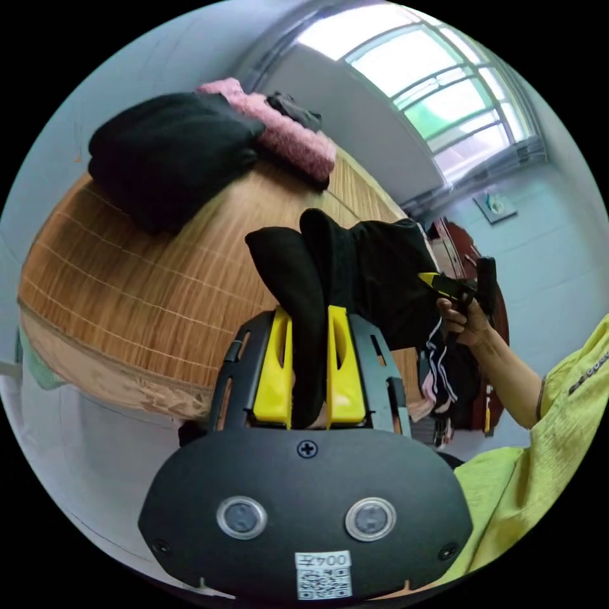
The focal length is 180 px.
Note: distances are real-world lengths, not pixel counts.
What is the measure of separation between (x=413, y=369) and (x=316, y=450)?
857mm

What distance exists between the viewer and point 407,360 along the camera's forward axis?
69.1 cm

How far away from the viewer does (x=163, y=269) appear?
0.25 m

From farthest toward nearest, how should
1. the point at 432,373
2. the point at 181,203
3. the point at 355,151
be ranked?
the point at 355,151
the point at 432,373
the point at 181,203

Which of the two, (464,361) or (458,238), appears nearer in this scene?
(464,361)

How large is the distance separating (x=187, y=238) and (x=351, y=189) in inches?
35.01

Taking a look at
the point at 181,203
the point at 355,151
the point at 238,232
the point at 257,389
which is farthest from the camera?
the point at 355,151

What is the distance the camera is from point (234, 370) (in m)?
0.08

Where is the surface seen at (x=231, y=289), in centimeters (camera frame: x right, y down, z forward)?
(-14.1, -3.9, 32.3)

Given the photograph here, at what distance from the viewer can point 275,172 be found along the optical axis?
492 millimetres

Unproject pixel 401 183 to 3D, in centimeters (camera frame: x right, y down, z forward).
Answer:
(125.0, -166.5, 180.8)

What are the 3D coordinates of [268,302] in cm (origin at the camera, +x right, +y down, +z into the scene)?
(-7.9, -1.5, 36.5)

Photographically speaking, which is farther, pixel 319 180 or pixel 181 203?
pixel 319 180

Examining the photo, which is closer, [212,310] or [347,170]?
[212,310]

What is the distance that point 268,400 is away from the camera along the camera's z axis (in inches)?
2.59

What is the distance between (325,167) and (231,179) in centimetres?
32.4

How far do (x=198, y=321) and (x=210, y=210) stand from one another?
9.79 inches

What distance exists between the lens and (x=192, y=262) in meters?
0.28

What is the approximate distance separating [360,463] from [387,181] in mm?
2686

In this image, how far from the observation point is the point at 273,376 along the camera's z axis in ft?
0.25

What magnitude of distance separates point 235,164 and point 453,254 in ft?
7.16

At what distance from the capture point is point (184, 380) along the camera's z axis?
0.752 ft

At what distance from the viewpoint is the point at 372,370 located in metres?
0.08
